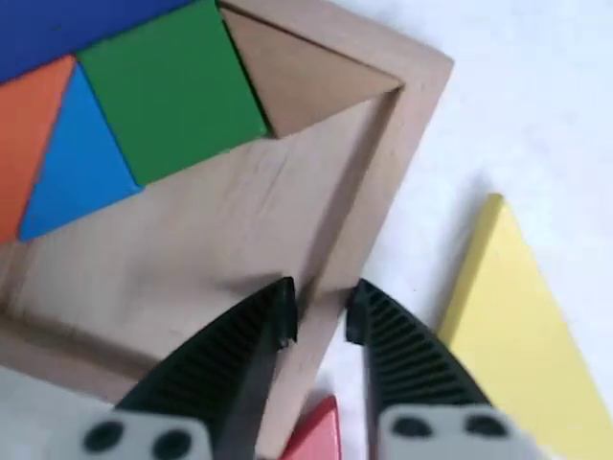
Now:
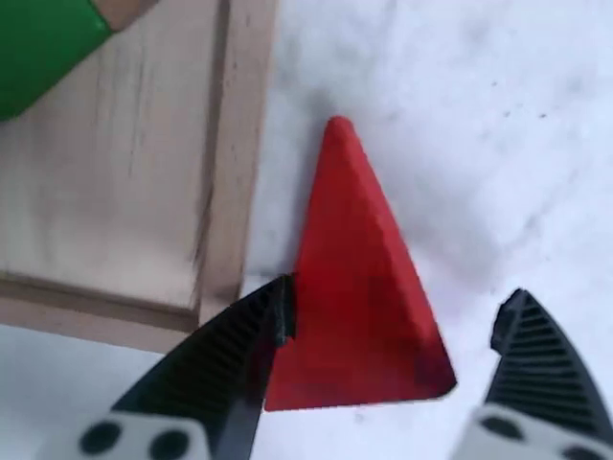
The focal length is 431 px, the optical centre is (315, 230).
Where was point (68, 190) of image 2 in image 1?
out of view
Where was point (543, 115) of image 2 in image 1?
out of view
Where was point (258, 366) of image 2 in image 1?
on the gripper
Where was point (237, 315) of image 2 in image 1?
on the gripper
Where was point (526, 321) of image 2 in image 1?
on the gripper
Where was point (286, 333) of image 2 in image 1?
on the gripper
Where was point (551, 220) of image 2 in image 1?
out of view
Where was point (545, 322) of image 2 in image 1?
on the gripper
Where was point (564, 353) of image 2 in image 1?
on the gripper
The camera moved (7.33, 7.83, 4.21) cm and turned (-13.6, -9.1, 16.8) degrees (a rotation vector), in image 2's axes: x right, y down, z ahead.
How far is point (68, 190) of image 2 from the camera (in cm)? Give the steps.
Match in image 1: out of view, so can't triangulate
Depth by eye ≈ 11.7 cm
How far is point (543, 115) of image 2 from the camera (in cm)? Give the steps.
Match in image 1: out of view, so can't triangulate
Depth by eye ≈ 10.7 cm
